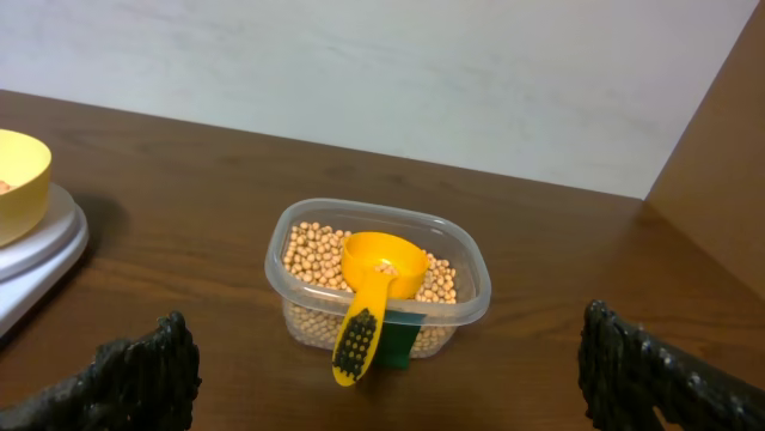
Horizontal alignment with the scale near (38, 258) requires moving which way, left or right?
left
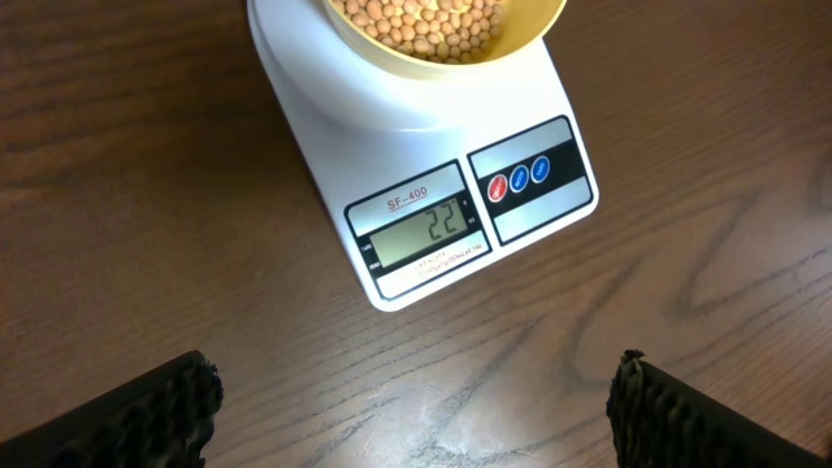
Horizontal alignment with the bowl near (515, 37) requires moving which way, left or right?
right
